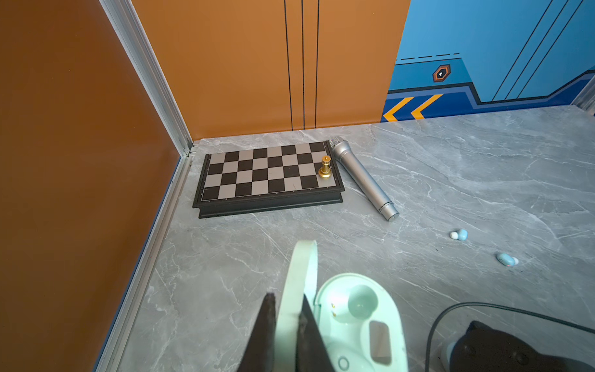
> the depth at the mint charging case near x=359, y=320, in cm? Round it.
11 cm
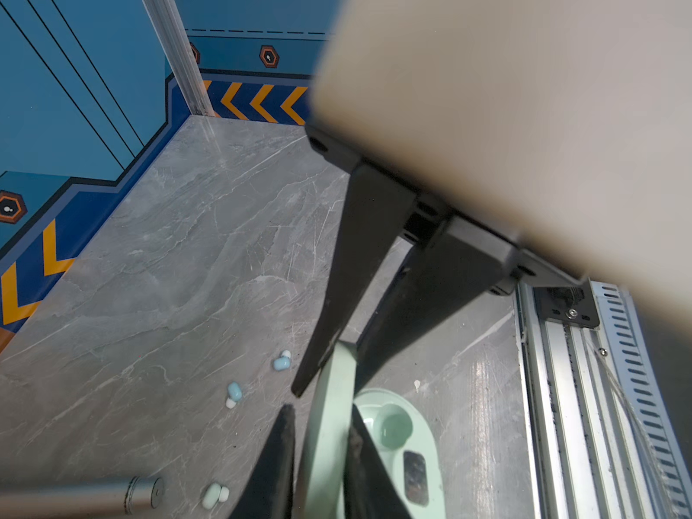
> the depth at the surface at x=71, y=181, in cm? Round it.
46 cm
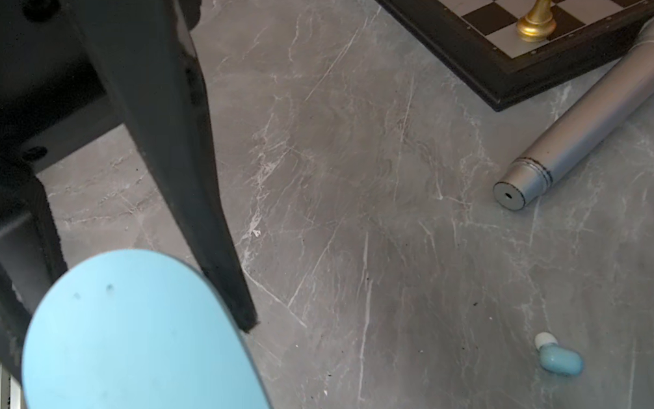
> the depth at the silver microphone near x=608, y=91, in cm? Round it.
39 cm
